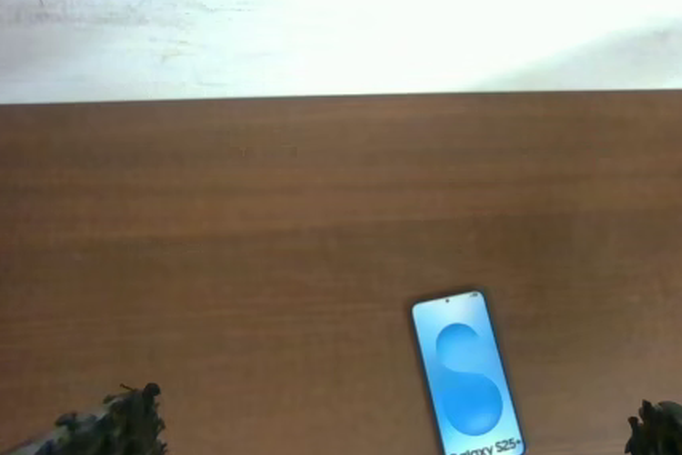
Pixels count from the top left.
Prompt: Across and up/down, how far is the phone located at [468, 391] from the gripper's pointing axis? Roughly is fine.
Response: right 6 centimeters, down 26 centimeters

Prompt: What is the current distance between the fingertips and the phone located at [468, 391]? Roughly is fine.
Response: 40 centimeters

